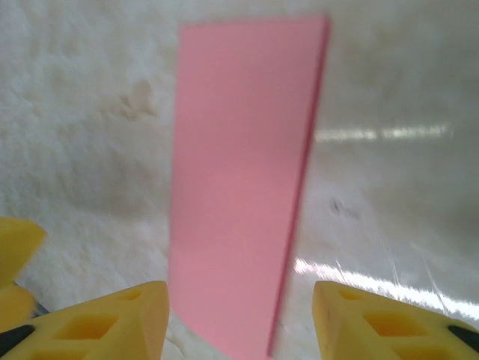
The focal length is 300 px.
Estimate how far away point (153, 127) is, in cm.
20.8
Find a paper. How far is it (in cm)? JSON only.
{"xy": [239, 187], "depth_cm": 16.8}
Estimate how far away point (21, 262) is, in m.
0.190
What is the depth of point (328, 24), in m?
0.124
